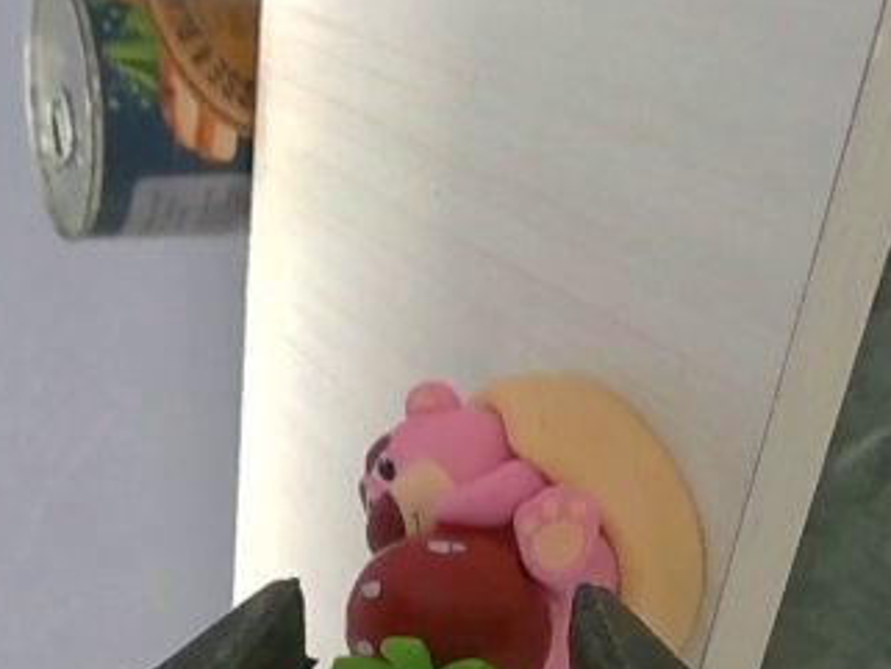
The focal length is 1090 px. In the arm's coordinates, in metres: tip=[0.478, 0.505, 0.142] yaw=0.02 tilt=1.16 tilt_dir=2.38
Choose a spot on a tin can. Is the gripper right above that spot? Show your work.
Tin can: pixel (140, 65)
Where the gripper would land: (721, 559)
Error right in the picture ≈ -0.179 m
Error up in the picture ≈ 0.102 m
Picture right, in the arm's axes = (cos(yaw), sin(yaw)) = (cos(0.02), sin(0.02)) = (1.000, 0.020)
Picture up, in the arm's axes = (-sin(yaw), cos(yaw)) = (-0.020, 1.000)
Move = error right * picture right + error up * picture up = -0.179 * (1.000, 0.020) + 0.102 * (-0.020, 1.000) = (-0.181, 0.098) m
New position = tip + move = (0.478, 0.505) + (-0.181, 0.098) = (0.297, 0.603) m
Distance to move = sqrt((-0.181)^2 + 0.098^2) = 0.206 m
Lined up (within 0.02 m)? 0.206 >= 0.02, so no
